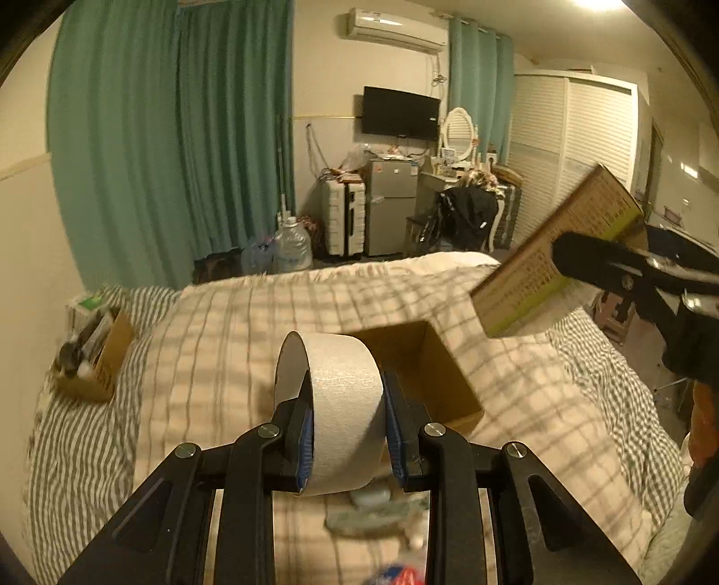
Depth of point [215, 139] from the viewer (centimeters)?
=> Somewhere near 174.9 centimeters.
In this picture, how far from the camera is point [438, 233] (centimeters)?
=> About 151.3 centimeters from the camera.
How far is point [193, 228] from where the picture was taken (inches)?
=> Looks like 80.4 inches.
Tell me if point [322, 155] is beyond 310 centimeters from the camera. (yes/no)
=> No.
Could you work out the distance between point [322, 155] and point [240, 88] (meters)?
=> About 0.945 meters, straight-line.
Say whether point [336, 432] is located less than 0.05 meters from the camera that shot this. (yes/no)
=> No.
